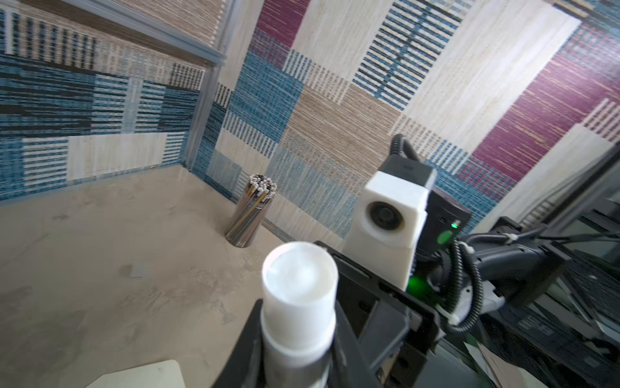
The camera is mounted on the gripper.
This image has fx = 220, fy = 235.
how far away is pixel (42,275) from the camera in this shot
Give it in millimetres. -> 352 millimetres
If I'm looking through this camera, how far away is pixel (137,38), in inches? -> 19.7 inches
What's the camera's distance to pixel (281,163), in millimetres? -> 737 millimetres
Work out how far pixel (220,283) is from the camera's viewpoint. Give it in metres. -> 0.498 metres
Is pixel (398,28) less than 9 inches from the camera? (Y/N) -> N
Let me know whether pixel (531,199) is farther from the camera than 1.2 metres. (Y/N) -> N
